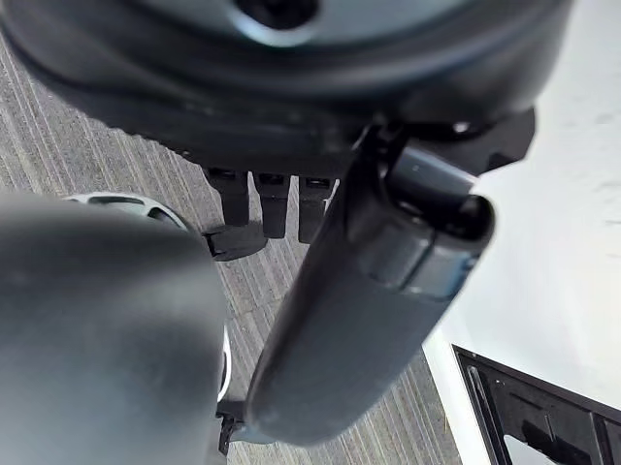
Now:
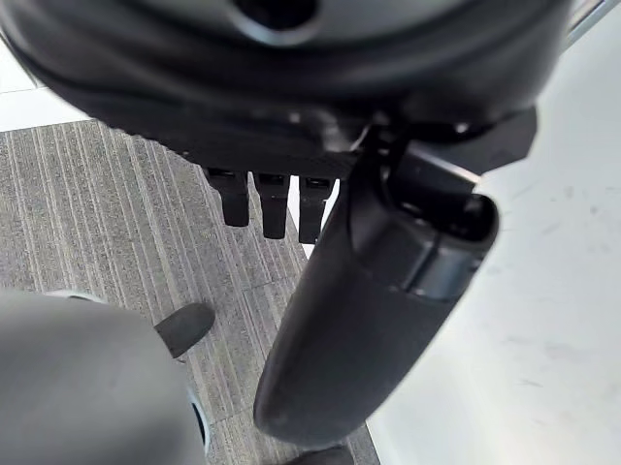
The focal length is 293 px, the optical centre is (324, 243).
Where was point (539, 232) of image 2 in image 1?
out of view
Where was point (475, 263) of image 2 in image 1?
on the gripper
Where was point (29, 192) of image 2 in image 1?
hidden
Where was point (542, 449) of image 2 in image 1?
[604, 279]
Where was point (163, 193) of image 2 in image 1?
hidden
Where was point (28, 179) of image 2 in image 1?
hidden
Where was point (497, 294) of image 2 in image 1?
[599, 145]
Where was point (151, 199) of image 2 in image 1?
hidden
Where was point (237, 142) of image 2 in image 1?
on the gripper
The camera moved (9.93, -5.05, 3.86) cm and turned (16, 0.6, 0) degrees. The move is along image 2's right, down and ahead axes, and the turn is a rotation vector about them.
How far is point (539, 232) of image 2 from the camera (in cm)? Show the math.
Same point in image 1: out of view, so can't triangulate
Depth ≈ 18.2 cm
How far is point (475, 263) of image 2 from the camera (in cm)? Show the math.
Same point in image 1: it moves with the camera, so can't triangulate
Depth ≈ 5.3 cm
